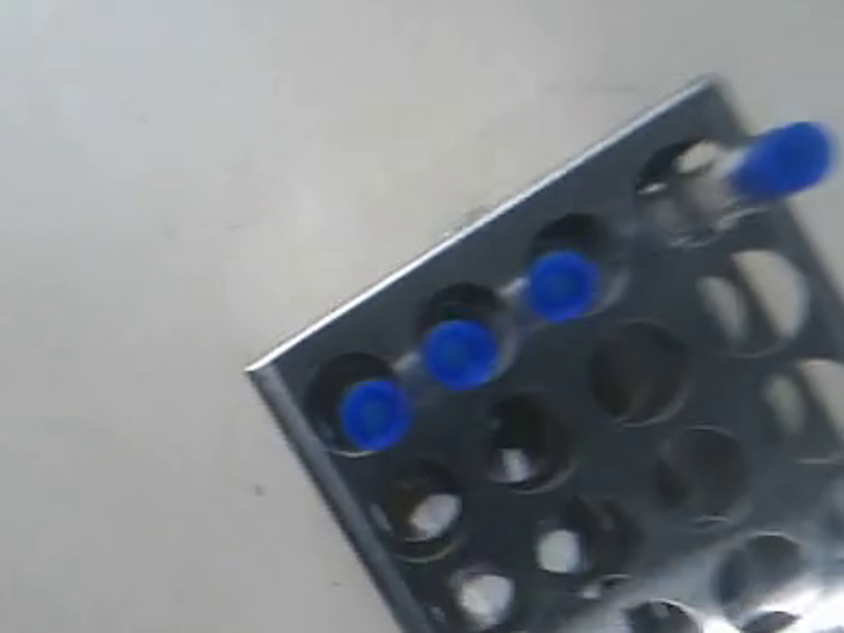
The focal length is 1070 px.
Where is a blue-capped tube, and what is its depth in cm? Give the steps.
Location: (458, 354)
Opposite edges: (419, 354), (497, 354)
Apparent size = 497 - 419 = 78 px
Actual size ≈ 1.4 cm
Depth = focal length * actual size / apparent size = 1070 * 1.4 / 78 = 19.2 cm
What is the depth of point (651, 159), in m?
0.22
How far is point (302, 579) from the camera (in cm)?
30.5
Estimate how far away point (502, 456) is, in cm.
22.0
